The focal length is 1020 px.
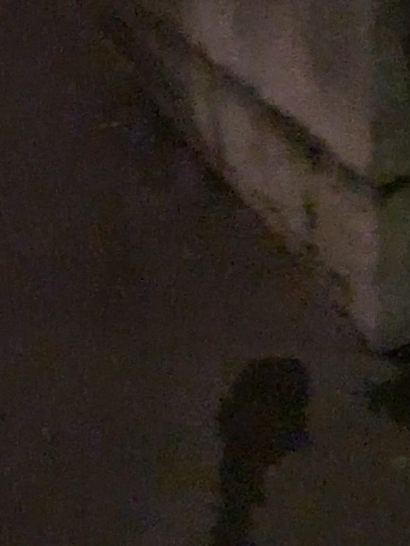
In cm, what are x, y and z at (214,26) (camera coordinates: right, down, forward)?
(2, -48, 196)

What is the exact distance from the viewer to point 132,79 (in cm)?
255

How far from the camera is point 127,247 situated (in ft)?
6.86

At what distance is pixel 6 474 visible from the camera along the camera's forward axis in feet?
5.53

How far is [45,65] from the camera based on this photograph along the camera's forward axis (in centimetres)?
266

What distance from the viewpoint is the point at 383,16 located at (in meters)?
1.47

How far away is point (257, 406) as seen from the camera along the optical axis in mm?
1742

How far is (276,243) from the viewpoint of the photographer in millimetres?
2015

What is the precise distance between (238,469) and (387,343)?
343 millimetres

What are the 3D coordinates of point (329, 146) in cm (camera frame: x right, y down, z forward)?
(21, -21, 172)

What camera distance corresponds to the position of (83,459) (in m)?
1.69

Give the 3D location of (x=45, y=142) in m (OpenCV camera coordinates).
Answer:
(-0.38, -0.31, 2.40)

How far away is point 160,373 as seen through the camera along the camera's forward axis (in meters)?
1.82
